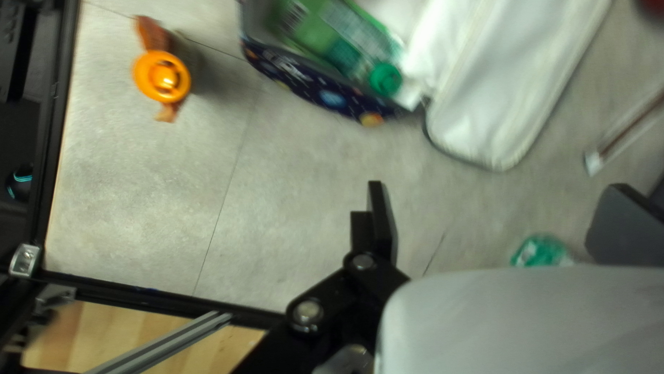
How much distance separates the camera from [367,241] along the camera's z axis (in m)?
0.12

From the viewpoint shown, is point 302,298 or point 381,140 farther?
point 381,140

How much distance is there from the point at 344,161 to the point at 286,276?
0.18 metres

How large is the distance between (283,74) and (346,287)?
11.14 inches

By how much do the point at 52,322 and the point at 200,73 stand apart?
36.7 centimetres

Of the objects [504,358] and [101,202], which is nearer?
[504,358]

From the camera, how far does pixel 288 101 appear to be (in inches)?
16.45

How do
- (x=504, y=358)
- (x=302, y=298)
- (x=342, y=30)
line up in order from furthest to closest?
(x=342, y=30) → (x=302, y=298) → (x=504, y=358)

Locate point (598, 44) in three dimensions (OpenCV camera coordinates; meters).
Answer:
(0.336, -0.178, 0.466)

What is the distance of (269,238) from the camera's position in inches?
18.87

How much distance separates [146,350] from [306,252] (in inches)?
8.37

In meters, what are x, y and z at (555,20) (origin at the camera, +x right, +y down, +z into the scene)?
(0.253, -0.187, 0.419)

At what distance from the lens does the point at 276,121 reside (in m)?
0.42

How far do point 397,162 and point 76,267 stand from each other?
1.343 feet

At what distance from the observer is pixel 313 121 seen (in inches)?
16.99

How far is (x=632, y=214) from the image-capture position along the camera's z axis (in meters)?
0.13

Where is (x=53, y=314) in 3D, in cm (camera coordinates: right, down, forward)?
(-34.6, 16.0, 46.0)

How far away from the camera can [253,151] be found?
1.416ft

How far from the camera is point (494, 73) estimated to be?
41.8cm

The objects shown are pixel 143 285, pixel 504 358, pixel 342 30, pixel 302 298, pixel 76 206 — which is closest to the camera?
pixel 504 358

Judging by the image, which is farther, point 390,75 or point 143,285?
point 143,285

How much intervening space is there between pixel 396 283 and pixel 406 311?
2.0 cm

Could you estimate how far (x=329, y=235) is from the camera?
1.624 ft
